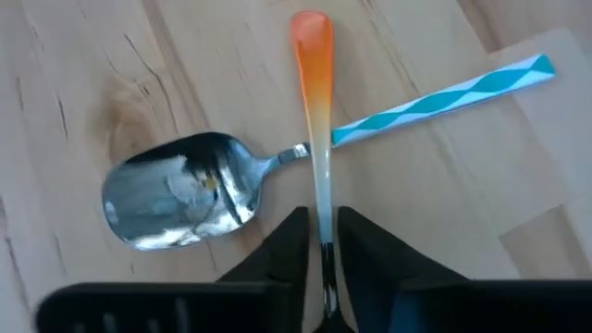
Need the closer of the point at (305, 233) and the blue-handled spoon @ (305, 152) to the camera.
the point at (305, 233)

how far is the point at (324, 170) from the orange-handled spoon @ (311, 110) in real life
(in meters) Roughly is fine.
~0.02 m

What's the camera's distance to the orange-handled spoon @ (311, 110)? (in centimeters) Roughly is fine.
~10 cm

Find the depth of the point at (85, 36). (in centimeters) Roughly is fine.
~11 cm

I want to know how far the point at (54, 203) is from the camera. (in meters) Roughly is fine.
~0.10 m

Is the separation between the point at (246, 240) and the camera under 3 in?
nope

